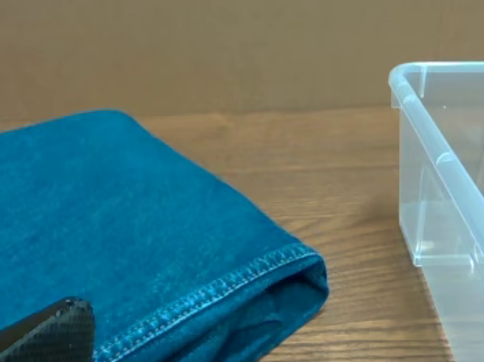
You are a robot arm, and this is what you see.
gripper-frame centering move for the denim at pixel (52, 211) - 172 mm left and 88 mm down
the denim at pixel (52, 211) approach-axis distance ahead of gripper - 186 mm
